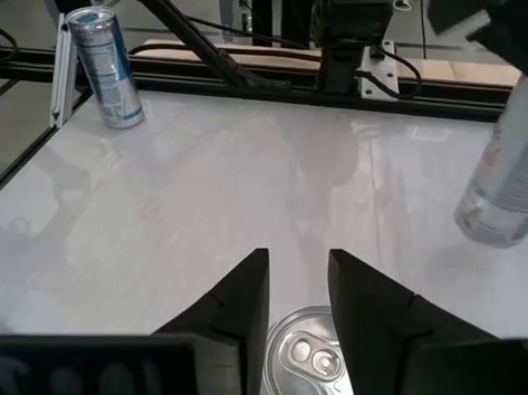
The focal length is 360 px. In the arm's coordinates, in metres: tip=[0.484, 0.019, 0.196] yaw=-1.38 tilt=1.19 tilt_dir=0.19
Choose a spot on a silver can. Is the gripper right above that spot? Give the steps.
Silver can: at (308, 356)
Going straight down, the gripper lands at: (291, 361)
Error right in the picture ~ 0.007 m
Error up in the picture ~ 0.002 m
Picture right, in the arm's axes = (cos(yaw), sin(yaw)) = (cos(-1.38), sin(-1.38)) = (0.190, -0.982)
Picture up, in the arm's axes = (-sin(yaw), cos(yaw)) = (0.982, 0.190)
Move = error right * picture right + error up * picture up = 0.007 * (0.190, -0.982) + 0.002 * (0.982, 0.190) = (0.003, -0.006) m
Target = tip + move = (0.484, 0.019) + (0.003, -0.006) = (0.487, 0.013) m
Length of the move = sqrt(0.003**2 + (-0.006)**2) = 0.007 m
Lined up (within 0.02 m)? 0.007 < 0.02, so yes
